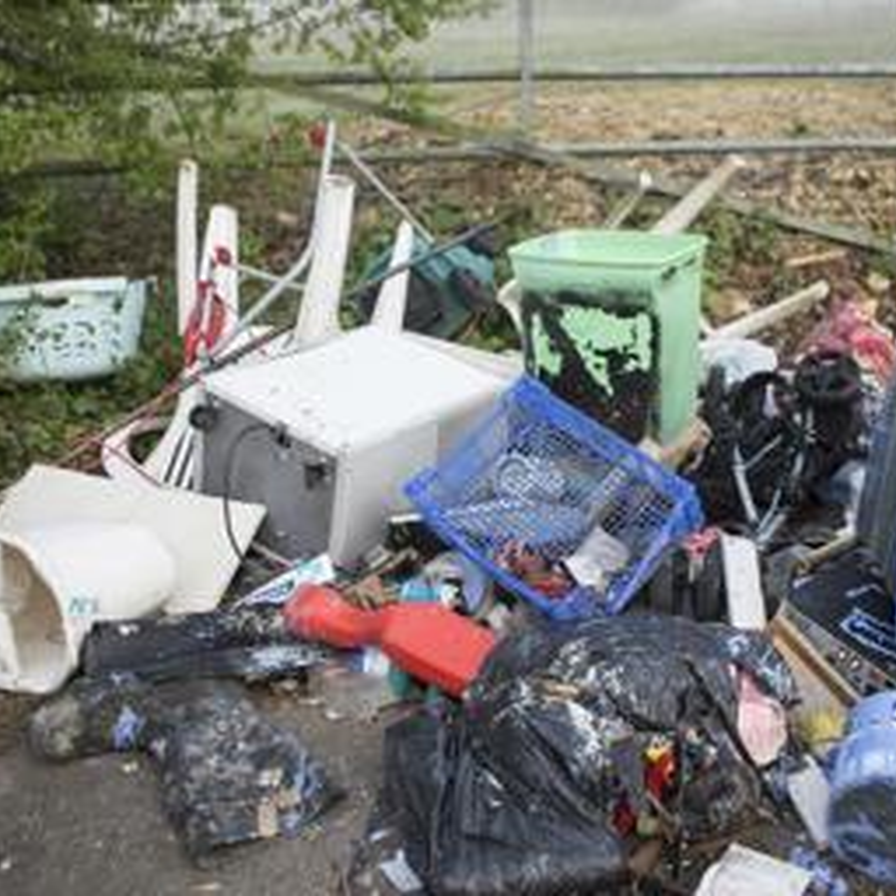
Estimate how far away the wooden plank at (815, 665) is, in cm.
308.4
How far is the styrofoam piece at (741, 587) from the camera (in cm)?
325.6
